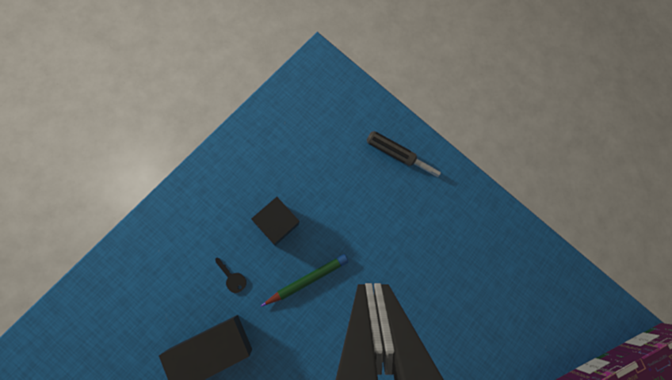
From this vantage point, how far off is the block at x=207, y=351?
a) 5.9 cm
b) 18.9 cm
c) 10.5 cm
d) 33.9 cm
d
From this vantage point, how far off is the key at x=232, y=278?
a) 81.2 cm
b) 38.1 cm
b
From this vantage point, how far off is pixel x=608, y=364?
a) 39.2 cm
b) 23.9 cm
a
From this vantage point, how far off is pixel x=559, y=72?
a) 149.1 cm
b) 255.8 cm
a
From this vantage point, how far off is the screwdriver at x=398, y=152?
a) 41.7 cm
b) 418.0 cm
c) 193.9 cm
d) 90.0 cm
a
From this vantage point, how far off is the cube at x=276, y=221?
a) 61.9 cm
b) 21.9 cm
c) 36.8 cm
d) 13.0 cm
c
